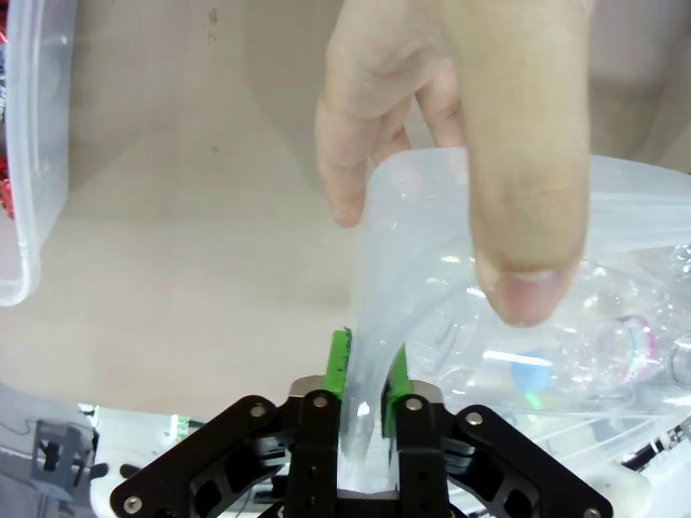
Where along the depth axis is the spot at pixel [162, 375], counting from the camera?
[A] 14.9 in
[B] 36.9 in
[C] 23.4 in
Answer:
A
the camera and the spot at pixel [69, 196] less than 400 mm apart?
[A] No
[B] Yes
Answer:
B
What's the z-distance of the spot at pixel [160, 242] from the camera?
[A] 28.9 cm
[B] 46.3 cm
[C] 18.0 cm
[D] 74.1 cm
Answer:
A
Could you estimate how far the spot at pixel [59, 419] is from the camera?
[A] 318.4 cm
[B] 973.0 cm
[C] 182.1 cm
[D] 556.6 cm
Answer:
C
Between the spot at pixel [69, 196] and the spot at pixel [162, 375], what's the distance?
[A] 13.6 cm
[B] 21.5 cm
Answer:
B
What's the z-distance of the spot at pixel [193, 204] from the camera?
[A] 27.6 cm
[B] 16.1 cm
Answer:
A
